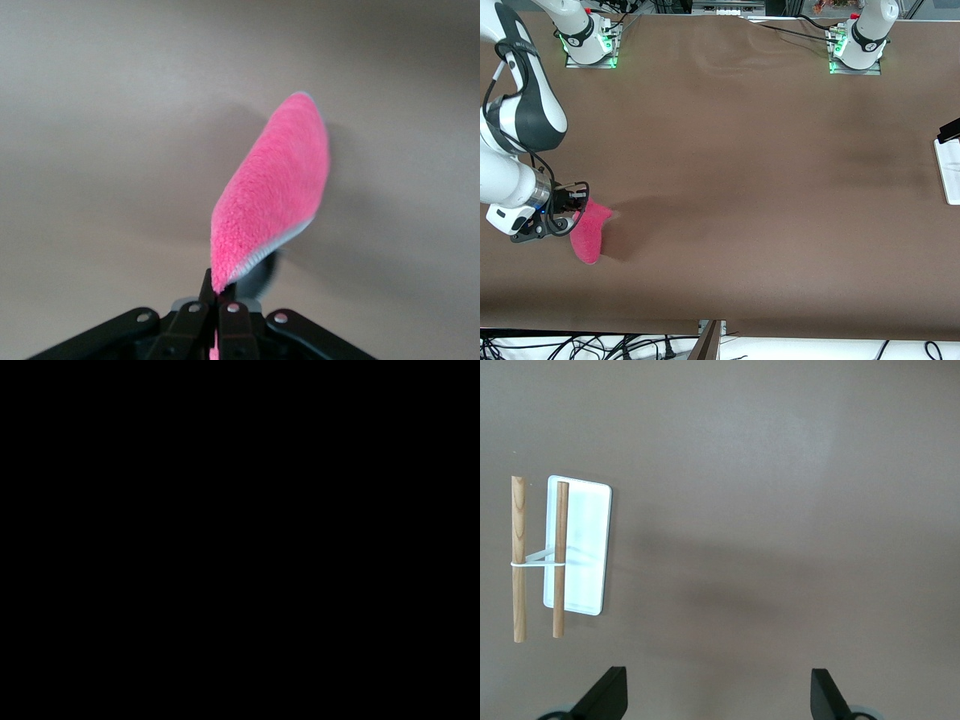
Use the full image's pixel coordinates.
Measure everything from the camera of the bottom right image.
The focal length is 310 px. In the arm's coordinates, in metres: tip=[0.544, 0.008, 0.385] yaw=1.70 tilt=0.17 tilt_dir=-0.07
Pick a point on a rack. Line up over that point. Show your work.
Rack: pixel (561, 557)
Going straight down, the gripper lands at: (741, 537)
Offset right in the image: about -0.258 m
Offset up in the image: about -0.008 m
Image right, in the arm's axes = (cos(yaw), sin(yaw)) = (cos(1.70), sin(1.70)) = (-0.129, 0.992)
Image up, in the arm's axes = (-sin(yaw), cos(yaw)) = (-0.992, -0.129)
Move = offset right * image right + offset up * image up = -0.258 * (-0.129, 0.992) + (-0.008) * (-0.992, -0.129) = (0.041, -0.255) m
New position = tip + move = (0.544, 0.008) + (0.041, -0.255) = (0.585, -0.247) m
Distance to move = sqrt(0.041^2 + (-0.255)^2) = 0.258 m
Lined up before the move (within 0.02 m)? 0.258 >= 0.02, so no
